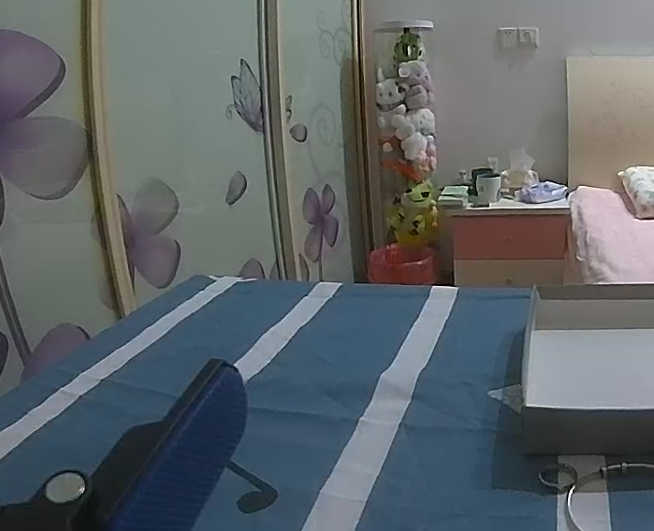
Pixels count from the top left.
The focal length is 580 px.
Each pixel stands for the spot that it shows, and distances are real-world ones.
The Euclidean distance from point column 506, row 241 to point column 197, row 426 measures 2.08 m.
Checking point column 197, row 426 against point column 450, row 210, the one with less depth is point column 197, row 426.
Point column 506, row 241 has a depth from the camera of 2.05 m.
